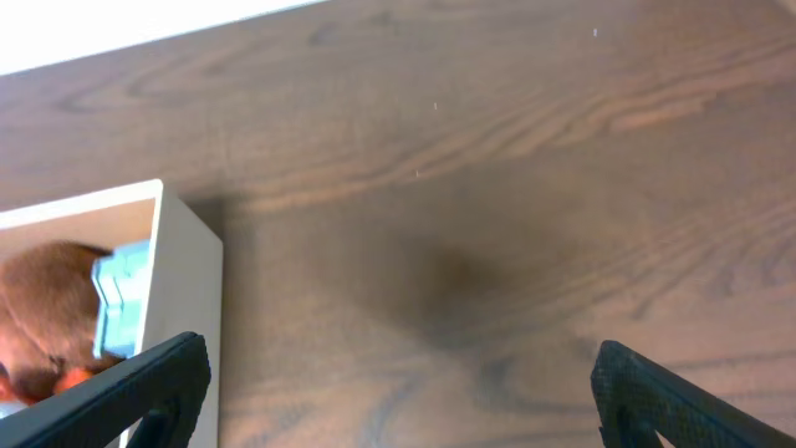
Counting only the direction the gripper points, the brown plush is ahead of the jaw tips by 6.4 in.
